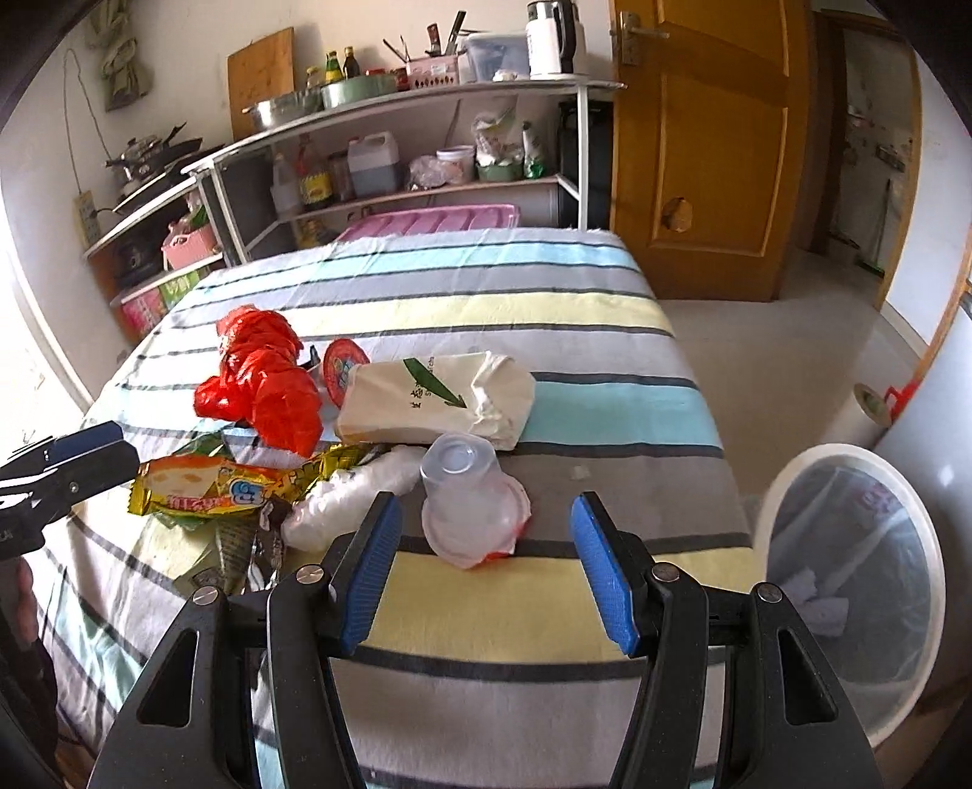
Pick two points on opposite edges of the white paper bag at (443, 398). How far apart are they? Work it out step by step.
Physical size ≈ 9.2 cm
Edges: (346, 394), (532, 402)
Apparent size = √((532 − 346)² + (402 − 394)²) = 186 px
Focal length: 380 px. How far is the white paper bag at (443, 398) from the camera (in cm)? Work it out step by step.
Depth = focal length × physical size / apparent size = 380 × 9.2 / 186 = 18.8 cm
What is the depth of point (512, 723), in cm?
9.7
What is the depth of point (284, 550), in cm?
13.9
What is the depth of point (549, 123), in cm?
100.4
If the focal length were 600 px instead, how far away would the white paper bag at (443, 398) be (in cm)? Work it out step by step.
Depth = focal length × physical size / apparent size = 600 × 9.2 / 186 = 29.7 cm
